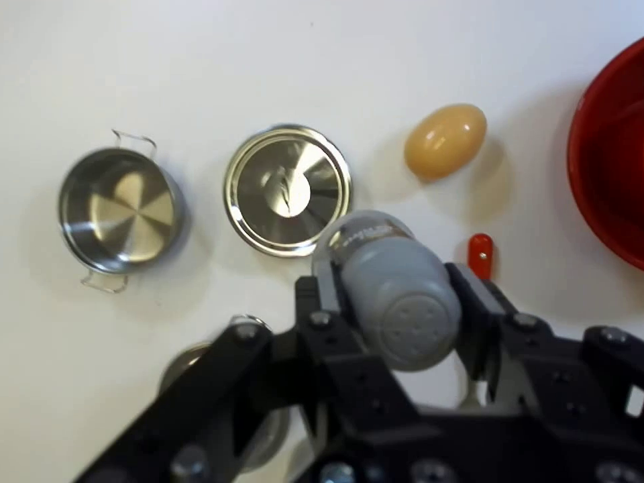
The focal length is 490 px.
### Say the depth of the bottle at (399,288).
13.7 cm

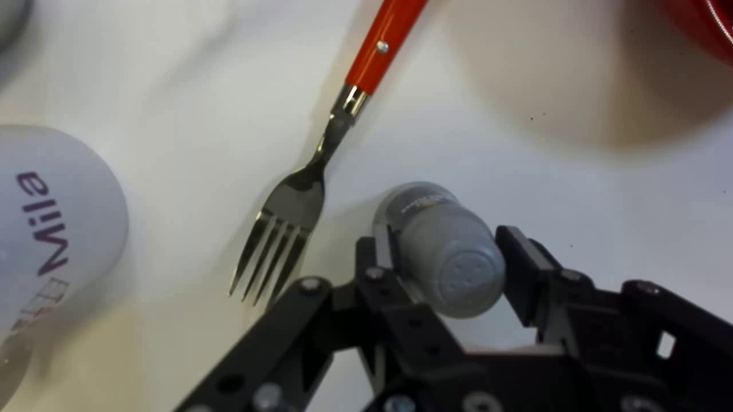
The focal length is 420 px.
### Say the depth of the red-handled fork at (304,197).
19.5 cm

